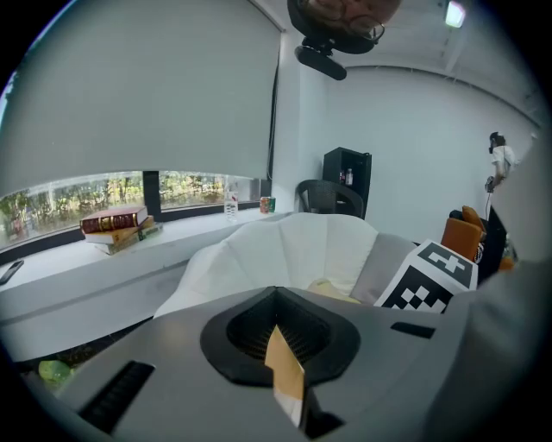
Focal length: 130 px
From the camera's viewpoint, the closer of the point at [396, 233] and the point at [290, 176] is the point at [290, 176].
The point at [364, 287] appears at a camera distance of 15.4 inches.
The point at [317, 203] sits 44.8 inches from the camera.
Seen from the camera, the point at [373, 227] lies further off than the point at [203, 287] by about 55.1 inches.
